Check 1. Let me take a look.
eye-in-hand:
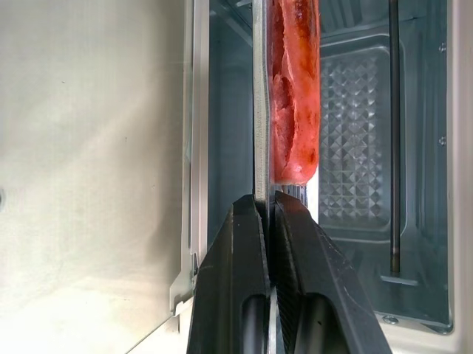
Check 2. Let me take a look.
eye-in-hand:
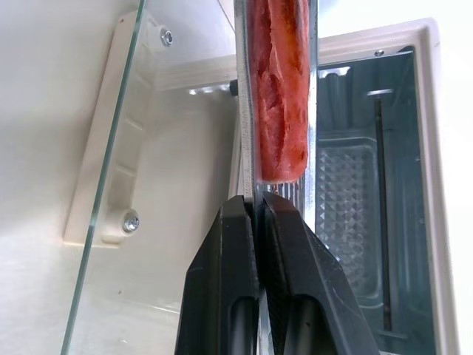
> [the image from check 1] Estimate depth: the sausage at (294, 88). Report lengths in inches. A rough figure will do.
about 3 inches
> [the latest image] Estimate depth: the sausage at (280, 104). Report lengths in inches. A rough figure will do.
about 3 inches
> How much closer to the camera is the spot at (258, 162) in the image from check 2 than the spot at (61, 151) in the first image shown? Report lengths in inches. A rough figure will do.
3 inches
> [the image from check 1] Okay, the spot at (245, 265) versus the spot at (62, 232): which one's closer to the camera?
the spot at (245, 265)
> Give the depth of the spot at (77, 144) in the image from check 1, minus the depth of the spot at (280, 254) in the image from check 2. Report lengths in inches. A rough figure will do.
4 inches
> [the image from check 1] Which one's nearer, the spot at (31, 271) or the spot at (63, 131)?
the spot at (31, 271)
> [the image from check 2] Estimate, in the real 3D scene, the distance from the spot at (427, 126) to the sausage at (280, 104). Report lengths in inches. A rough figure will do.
about 7 inches
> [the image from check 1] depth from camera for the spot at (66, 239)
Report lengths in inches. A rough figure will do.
about 6 inches
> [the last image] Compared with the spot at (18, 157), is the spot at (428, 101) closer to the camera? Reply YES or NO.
NO
